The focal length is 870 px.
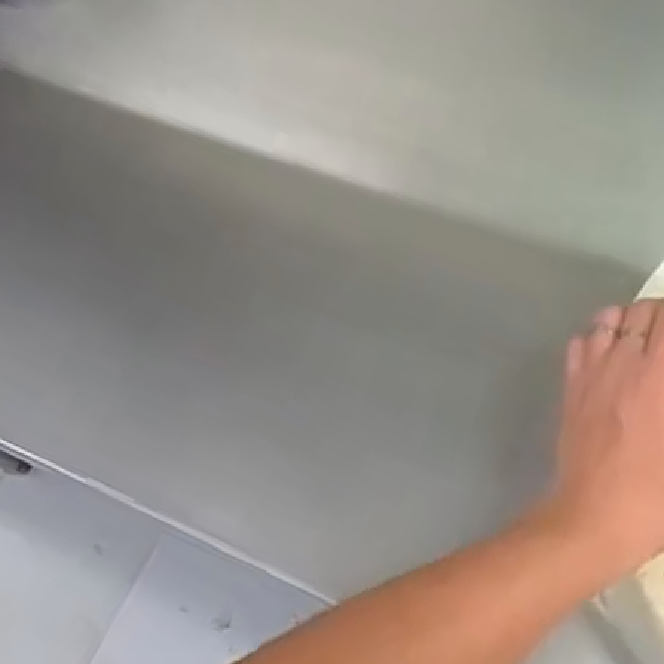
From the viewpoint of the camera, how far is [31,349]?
1102 mm

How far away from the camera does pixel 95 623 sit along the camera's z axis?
1.615 metres

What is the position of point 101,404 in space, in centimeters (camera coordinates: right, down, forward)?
(-31.0, 9.4, 121.3)

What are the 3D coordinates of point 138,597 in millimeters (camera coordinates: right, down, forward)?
(-320, 437, 1543)

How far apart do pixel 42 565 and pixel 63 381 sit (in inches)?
22.11

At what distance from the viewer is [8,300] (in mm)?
1047

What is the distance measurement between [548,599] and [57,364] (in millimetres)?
855

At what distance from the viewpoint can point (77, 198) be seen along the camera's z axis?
1043 mm

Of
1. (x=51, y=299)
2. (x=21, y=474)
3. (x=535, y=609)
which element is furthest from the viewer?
(x=21, y=474)

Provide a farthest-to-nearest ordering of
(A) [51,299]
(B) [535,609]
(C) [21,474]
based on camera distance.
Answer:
(C) [21,474] > (A) [51,299] > (B) [535,609]

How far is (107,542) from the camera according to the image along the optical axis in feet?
5.128

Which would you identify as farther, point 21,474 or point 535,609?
point 21,474

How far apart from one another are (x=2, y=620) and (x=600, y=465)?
142.8cm

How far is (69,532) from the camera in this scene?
1.565 m

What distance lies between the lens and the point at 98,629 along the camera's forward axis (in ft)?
5.302

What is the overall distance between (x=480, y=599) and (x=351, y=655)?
0.209 feet

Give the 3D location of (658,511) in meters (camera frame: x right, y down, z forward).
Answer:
(0.156, 0.084, 0.420)

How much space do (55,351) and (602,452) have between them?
836mm

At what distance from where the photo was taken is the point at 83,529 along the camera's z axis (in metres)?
1.558

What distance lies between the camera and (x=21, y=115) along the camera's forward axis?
937 mm

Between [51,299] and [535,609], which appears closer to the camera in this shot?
[535,609]

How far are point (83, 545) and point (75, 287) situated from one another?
63.9cm
